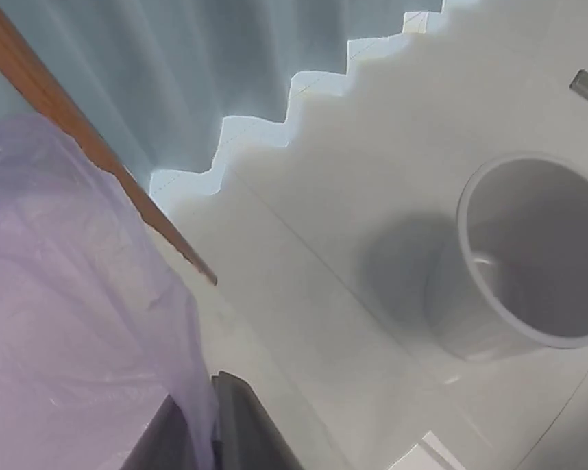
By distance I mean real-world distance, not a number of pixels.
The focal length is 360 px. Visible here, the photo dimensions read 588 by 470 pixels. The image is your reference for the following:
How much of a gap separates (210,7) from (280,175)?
0.317 meters

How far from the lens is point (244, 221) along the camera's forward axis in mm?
616

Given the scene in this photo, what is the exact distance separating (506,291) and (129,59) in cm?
62.7

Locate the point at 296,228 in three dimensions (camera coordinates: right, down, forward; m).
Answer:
(0.004, -0.010, 0.607)

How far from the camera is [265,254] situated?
59.0 cm

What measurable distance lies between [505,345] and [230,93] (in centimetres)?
57.6

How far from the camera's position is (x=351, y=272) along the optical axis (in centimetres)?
57.0

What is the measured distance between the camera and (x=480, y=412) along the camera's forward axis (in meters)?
0.482

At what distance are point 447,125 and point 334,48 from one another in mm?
274

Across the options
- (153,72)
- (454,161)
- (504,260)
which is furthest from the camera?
(454,161)

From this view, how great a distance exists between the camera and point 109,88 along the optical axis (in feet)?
1.430

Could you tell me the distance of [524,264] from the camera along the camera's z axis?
49.6 centimetres

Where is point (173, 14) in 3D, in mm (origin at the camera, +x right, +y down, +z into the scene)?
(-166, -331, 447)

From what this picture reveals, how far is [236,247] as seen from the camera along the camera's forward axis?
1.972 feet

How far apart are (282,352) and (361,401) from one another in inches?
5.26

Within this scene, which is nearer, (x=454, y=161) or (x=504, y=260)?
(x=504, y=260)

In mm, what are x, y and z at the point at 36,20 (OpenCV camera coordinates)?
(-305, -266, 310)

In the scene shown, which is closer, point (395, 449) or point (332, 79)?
point (395, 449)

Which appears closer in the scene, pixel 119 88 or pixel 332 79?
pixel 119 88

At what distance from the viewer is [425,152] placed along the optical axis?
2.175 ft

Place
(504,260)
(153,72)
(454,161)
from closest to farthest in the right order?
(153,72), (504,260), (454,161)

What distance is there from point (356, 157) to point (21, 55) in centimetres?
58.3

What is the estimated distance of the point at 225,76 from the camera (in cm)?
59.0
